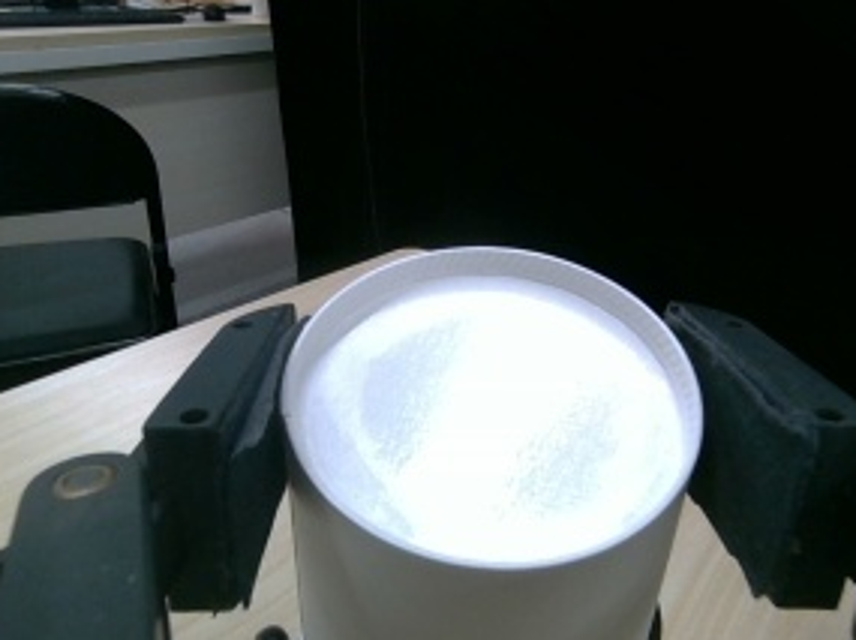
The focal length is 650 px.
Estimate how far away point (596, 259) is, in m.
1.20
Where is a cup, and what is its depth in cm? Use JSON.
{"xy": [491, 395], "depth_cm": 8.8}
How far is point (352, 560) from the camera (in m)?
0.07
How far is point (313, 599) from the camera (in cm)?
8.7
